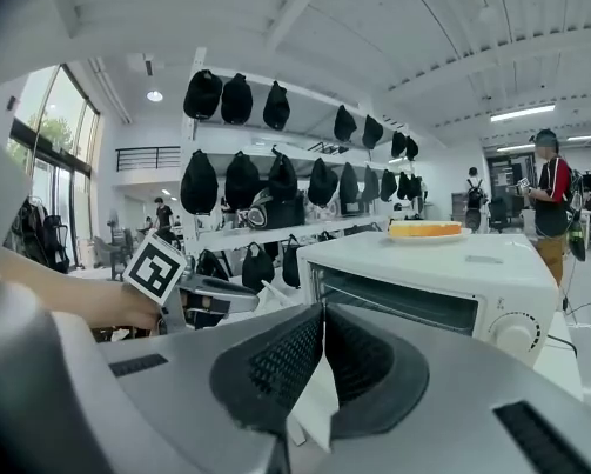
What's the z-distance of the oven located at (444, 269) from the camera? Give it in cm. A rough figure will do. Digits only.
16

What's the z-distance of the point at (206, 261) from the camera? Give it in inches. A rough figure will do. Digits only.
29

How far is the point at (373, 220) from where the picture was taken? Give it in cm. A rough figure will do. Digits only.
124

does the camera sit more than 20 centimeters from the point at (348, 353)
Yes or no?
No

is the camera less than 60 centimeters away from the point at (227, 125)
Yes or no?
No

